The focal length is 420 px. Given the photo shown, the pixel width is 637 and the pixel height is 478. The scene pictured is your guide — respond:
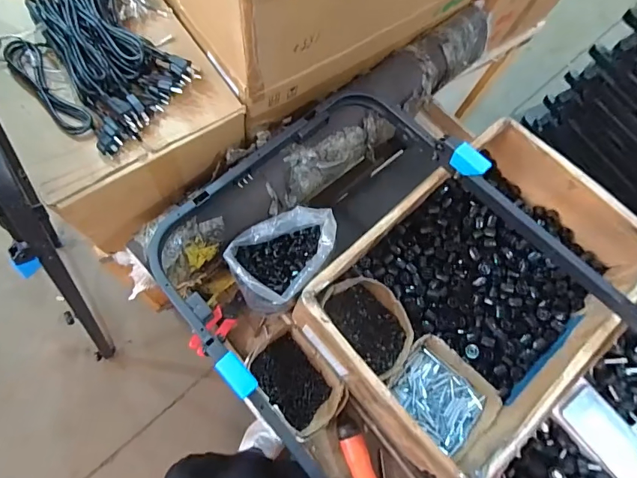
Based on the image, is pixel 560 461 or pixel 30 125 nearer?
pixel 30 125

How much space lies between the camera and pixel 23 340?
1.249 meters

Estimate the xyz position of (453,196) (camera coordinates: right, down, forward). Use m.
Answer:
(0.260, -0.086, 0.859)

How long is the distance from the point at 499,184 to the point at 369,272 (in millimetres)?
323

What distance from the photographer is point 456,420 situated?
0.741 m

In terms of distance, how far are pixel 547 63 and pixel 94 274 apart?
224.5 cm

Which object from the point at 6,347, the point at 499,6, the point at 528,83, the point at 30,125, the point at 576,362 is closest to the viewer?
the point at 30,125

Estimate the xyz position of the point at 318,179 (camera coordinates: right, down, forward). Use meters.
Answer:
(-0.002, -0.106, 0.742)

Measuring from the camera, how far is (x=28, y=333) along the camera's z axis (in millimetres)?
1258

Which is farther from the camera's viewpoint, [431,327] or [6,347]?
[6,347]

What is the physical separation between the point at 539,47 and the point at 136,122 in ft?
7.083

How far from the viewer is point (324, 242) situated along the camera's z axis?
0.702 meters

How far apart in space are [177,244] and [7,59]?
42.3 cm

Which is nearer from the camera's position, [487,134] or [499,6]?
[487,134]

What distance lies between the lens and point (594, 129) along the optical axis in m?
1.462

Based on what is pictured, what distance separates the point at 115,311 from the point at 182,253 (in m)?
0.875

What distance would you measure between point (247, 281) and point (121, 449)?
0.991 metres

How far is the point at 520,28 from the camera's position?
1097 mm

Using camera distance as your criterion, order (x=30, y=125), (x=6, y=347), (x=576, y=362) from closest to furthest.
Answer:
(x=30, y=125) → (x=576, y=362) → (x=6, y=347)

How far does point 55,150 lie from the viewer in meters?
0.604

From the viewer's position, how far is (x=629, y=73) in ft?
4.276

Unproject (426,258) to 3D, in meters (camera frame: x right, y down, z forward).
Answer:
(0.200, 0.035, 0.836)

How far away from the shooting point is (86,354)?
4.314ft
